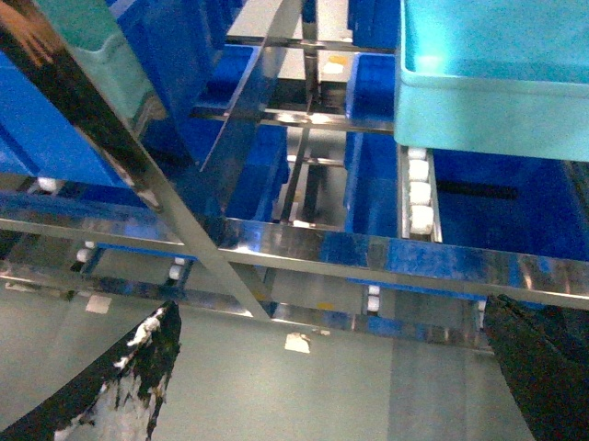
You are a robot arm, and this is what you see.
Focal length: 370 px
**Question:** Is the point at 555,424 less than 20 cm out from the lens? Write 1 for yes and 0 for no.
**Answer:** 1

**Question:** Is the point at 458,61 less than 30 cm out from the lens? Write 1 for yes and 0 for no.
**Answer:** 0

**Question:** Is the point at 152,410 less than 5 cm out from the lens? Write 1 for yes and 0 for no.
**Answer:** 0

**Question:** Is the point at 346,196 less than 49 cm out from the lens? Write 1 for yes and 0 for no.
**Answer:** 0

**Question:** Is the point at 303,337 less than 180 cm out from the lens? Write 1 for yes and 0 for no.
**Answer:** 1

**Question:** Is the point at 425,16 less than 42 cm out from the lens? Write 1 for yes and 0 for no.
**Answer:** 0

